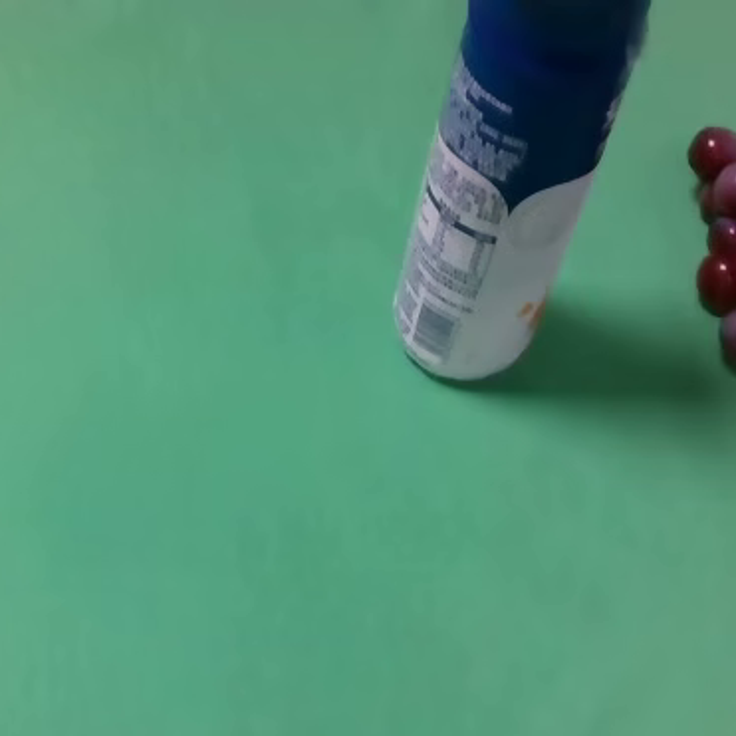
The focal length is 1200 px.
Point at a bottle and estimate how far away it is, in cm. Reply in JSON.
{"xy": [542, 68], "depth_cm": 30.9}
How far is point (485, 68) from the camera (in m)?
0.32
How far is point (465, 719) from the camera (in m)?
0.38
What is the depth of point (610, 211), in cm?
47.7
